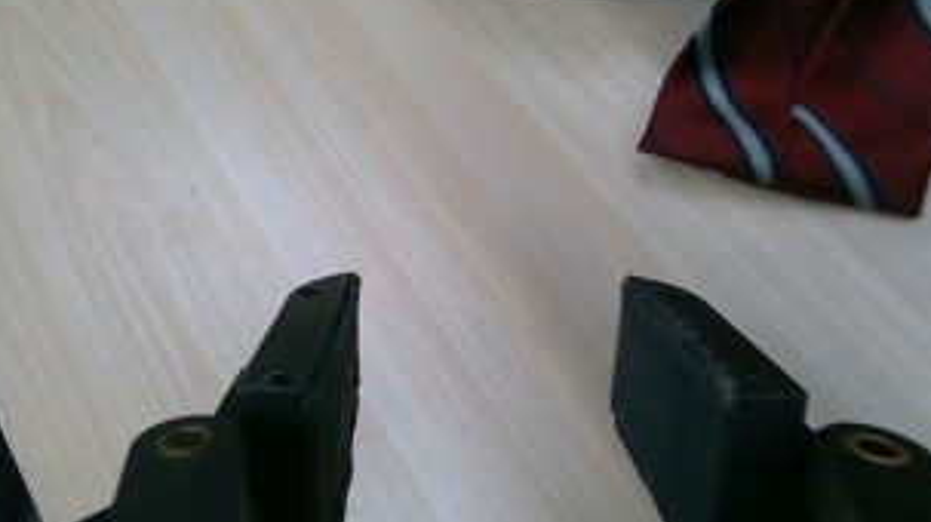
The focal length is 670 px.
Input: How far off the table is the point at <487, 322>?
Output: 0.000 m
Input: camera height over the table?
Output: 0.174 m
